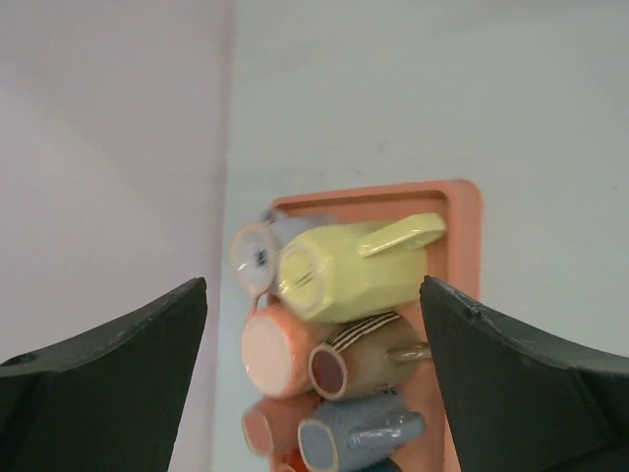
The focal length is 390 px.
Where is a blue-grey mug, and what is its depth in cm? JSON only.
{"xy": [359, 433], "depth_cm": 29.8}
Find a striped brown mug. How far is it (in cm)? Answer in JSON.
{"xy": [369, 360], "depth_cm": 29.3}
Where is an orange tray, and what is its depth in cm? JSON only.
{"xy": [462, 211], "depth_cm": 29.3}
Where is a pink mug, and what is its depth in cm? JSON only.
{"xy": [275, 349], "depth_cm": 33.6}
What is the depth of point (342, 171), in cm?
41.3
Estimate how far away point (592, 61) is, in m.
0.257
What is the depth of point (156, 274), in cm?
51.6
